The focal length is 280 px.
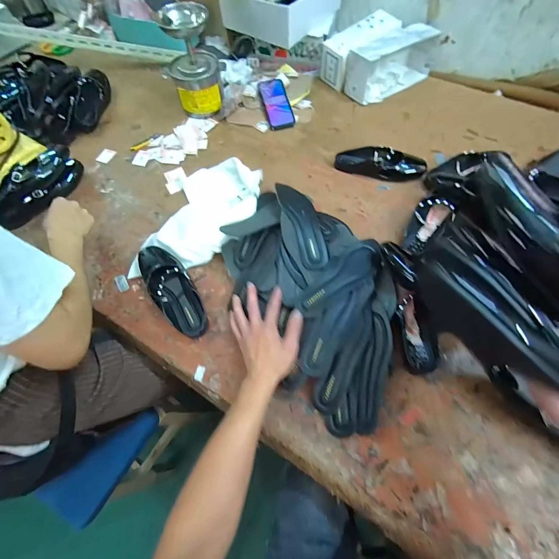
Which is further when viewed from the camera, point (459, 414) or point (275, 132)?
point (275, 132)

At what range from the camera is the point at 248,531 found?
0.908 metres

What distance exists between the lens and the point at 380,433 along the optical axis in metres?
0.478

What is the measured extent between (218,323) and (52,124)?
0.799 metres

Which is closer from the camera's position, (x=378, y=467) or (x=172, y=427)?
(x=378, y=467)

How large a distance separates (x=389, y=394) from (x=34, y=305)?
1.819ft

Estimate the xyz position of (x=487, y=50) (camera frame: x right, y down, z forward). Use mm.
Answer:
(630, -692, 854)

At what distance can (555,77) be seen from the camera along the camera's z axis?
2.638ft

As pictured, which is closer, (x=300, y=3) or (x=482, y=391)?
(x=482, y=391)

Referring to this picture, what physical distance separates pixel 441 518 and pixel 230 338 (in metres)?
0.435

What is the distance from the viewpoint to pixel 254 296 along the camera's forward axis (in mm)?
533

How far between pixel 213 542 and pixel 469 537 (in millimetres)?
369

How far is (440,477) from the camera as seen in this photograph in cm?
44.1

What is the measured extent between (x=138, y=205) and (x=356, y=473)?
0.738 meters

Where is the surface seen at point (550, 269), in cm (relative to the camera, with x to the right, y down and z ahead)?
(25.8, -1.0, 26.9)

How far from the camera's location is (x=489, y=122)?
843 millimetres

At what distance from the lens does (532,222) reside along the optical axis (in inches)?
10.24

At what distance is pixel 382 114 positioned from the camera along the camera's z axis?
867mm

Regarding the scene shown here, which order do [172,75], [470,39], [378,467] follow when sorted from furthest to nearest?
[470,39] → [172,75] → [378,467]

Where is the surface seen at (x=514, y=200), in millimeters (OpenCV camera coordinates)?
(223, -75, 268)

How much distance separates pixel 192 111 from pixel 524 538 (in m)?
1.130

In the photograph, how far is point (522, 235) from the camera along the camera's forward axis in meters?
0.266

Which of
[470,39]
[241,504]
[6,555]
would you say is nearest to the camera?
[241,504]
